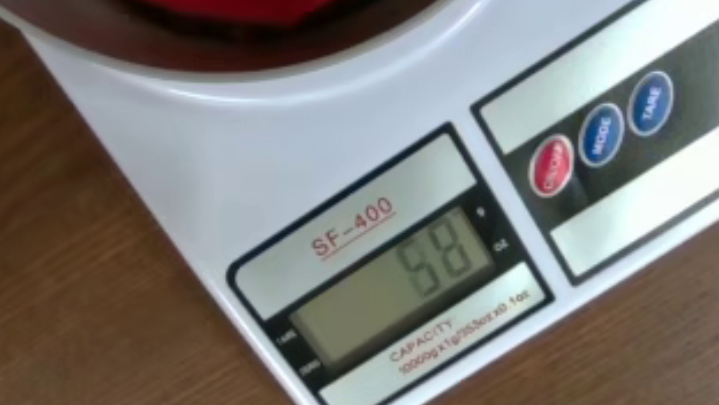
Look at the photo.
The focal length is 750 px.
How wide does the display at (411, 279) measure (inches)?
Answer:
0.7 in wide.
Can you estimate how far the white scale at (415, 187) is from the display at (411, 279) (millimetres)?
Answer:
roughly 24 mm
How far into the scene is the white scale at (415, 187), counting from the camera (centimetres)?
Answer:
The white scale at (415, 187) sits about 18.8 cm away.
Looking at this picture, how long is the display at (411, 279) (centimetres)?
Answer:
About 5.2 cm.
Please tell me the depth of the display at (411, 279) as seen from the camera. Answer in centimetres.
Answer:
Close to 19.5 cm.
